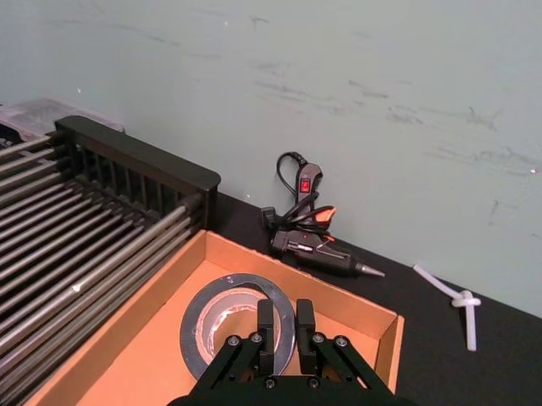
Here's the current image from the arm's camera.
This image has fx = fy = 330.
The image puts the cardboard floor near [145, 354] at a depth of 0.261 m.
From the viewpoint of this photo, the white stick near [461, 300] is 0.333 m away.
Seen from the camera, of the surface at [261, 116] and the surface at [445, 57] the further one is the surface at [261, 116].
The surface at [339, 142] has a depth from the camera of 0.344 m.
